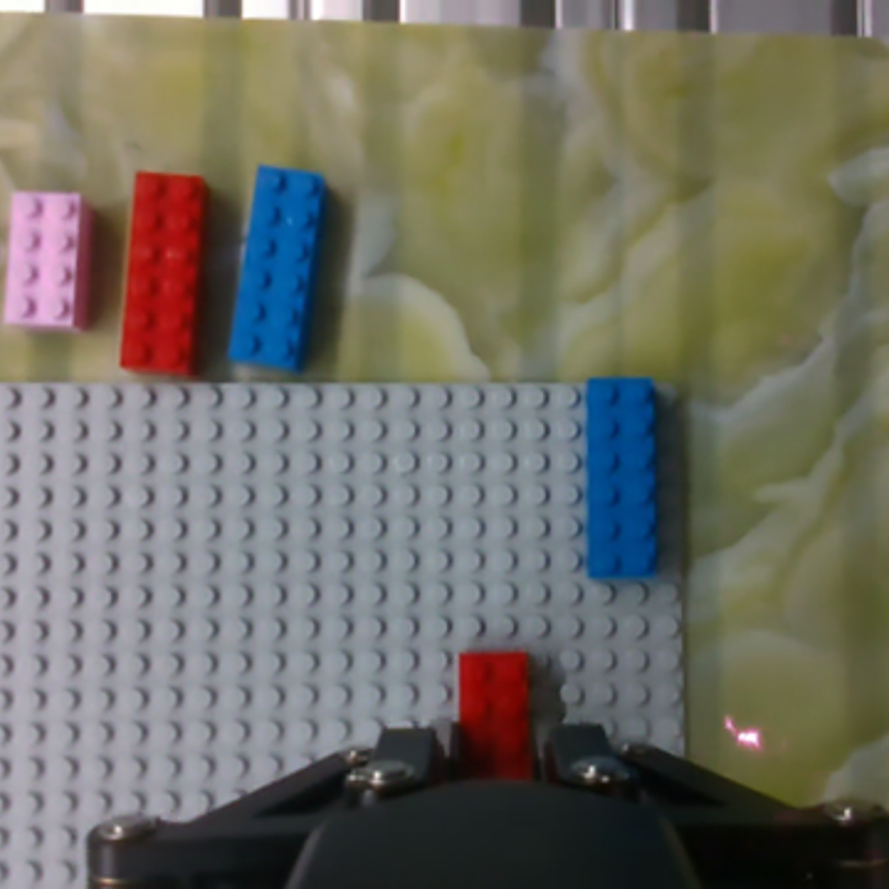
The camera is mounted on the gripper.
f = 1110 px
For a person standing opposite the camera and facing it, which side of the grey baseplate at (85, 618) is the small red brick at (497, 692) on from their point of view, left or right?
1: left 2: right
1: left
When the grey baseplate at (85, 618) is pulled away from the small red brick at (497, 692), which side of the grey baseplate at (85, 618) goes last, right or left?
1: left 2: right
2: right
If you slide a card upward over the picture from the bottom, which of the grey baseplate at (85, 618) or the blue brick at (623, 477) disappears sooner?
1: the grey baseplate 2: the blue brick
1: the grey baseplate
